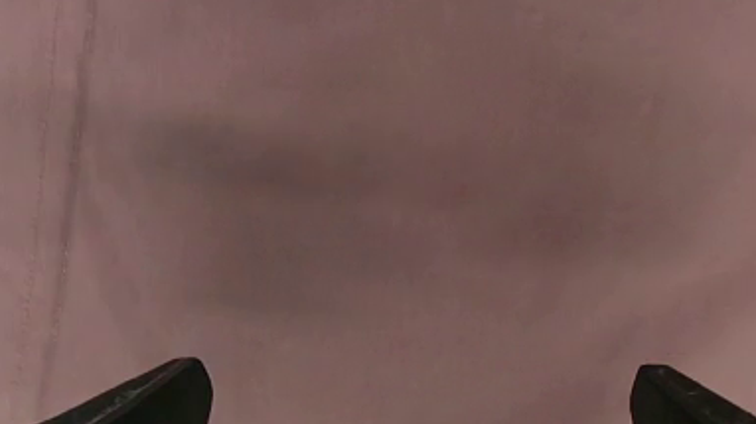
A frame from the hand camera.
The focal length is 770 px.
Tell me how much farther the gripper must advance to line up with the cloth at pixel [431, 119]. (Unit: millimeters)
59 millimeters
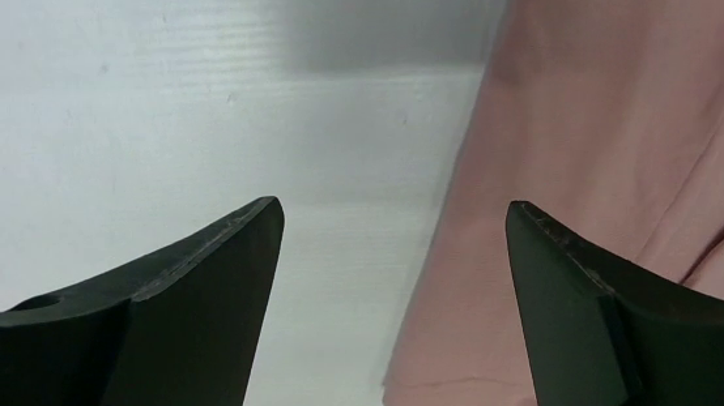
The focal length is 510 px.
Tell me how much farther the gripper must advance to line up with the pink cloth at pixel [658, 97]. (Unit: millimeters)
65 millimeters
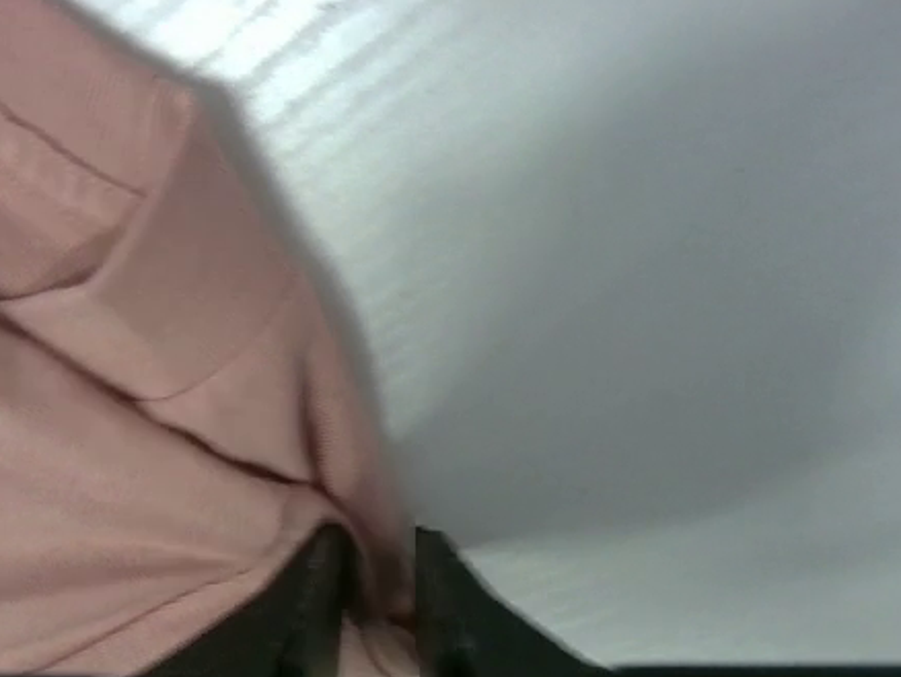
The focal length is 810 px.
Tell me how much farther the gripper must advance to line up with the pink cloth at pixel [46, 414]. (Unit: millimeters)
14 millimeters
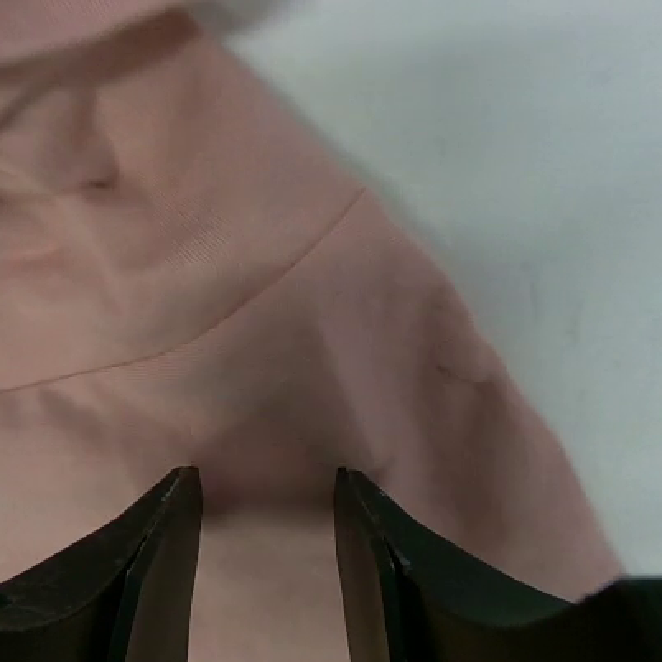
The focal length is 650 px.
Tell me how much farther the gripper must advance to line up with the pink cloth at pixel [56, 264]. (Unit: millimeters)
40 millimeters
